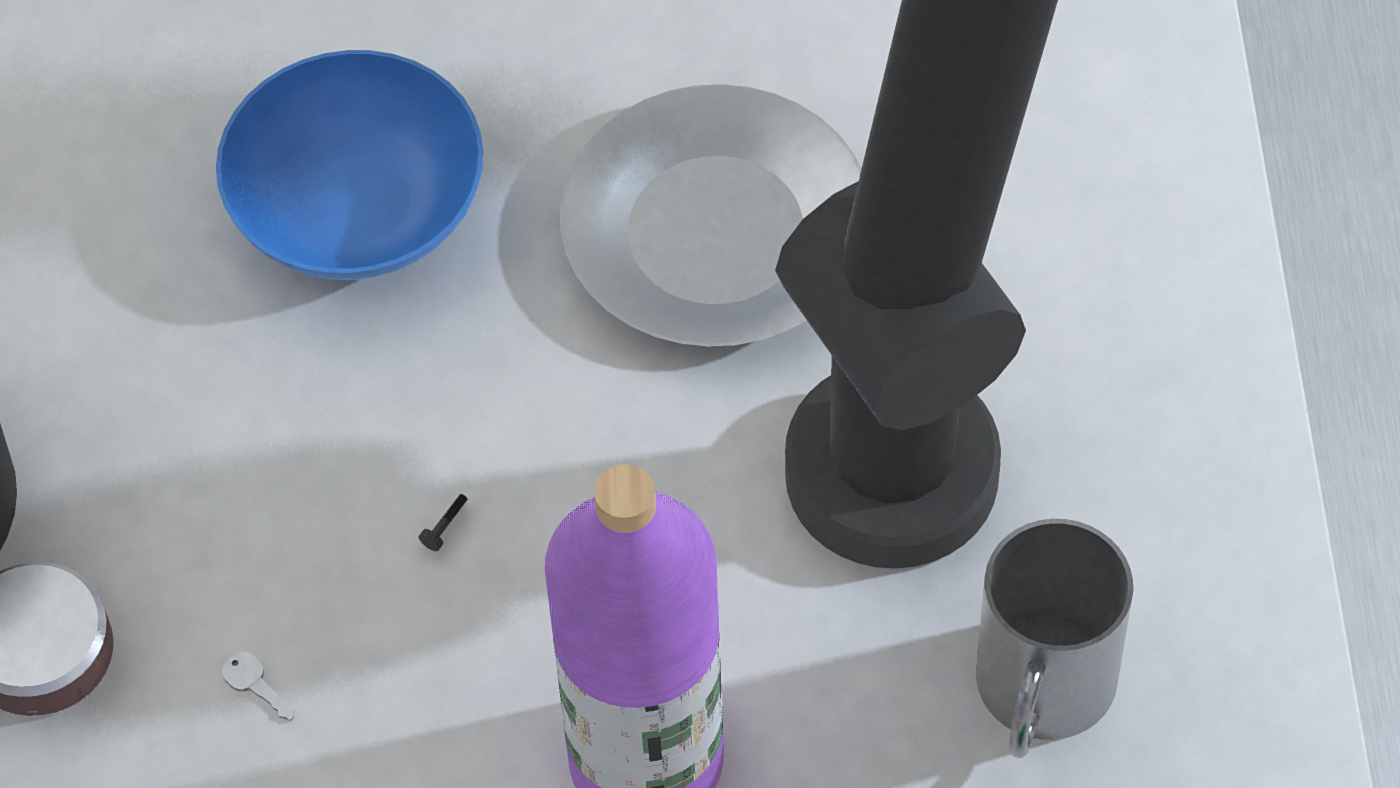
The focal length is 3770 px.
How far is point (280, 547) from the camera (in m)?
2.197
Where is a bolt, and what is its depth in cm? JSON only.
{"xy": [434, 535], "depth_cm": 218.3}
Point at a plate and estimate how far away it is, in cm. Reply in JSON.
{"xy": [699, 210], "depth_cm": 230.3}
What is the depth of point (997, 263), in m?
2.284
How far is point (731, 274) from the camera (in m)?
2.280
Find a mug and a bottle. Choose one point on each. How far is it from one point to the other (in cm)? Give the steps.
Mug: at (1058, 607), depth ≈ 215.2 cm
Bottle: at (637, 638), depth ≈ 190.1 cm
Offset across the image ≈ 23.6 cm
Depth offset = 215.2 − 190.1 = 25.1 cm
Distance = √(offset across the image² + depth offset²) = √(23.6² + 25.1²) = 34.5 cm
